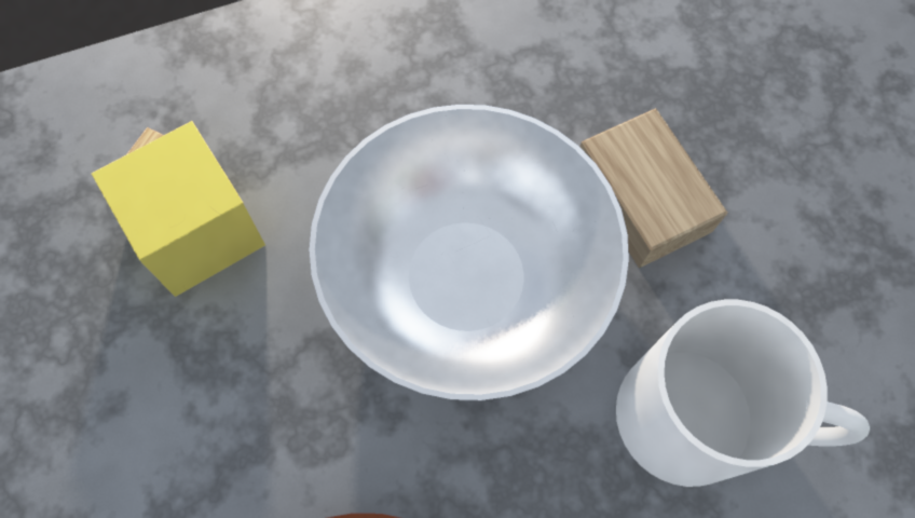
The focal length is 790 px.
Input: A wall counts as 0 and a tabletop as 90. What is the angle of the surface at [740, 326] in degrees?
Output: 0
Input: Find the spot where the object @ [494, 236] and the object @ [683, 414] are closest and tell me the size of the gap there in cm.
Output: 2.5
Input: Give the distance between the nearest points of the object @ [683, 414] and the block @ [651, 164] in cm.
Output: 5.3
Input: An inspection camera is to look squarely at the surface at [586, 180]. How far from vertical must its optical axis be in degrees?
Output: 73
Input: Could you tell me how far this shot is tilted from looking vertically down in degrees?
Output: 21
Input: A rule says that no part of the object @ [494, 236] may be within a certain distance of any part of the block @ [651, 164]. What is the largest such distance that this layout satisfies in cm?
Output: 2.0
